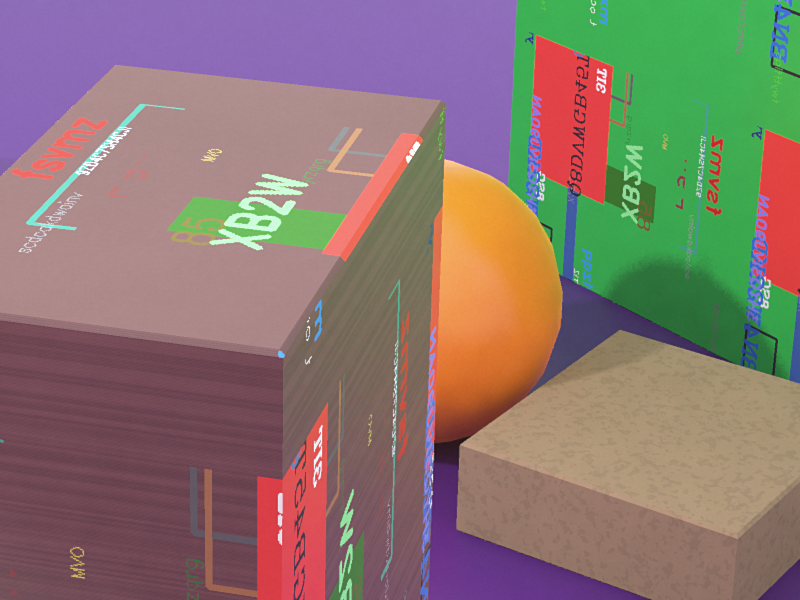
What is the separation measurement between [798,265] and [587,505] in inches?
4.70

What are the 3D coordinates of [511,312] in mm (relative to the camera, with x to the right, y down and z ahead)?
(28, 3, 617)

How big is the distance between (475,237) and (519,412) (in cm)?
4.5

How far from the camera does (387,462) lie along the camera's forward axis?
1.354 ft

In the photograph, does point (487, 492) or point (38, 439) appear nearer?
point (38, 439)

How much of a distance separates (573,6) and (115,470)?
0.391 metres

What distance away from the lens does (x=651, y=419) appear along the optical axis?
61.3 centimetres

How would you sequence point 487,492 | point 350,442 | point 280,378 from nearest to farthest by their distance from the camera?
1. point 280,378
2. point 350,442
3. point 487,492

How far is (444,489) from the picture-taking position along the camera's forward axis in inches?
24.80

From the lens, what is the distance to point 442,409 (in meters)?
0.620

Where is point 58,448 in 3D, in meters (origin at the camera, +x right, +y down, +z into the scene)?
(-0.048, 0.021, 0.349)

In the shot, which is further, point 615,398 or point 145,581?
point 615,398

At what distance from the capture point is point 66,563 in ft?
1.172

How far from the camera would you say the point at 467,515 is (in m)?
0.607

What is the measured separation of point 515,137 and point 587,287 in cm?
5.1

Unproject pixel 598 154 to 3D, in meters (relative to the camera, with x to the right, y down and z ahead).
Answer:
(0.058, -0.042, 0.721)

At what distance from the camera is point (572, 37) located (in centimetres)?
71.7

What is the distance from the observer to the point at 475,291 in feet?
2.005

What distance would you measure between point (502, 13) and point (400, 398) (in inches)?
22.53

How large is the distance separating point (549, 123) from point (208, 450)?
40.4cm

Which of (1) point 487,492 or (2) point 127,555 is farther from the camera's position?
(1) point 487,492

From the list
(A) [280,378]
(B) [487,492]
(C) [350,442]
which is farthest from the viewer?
(B) [487,492]

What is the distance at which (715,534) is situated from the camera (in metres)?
0.566
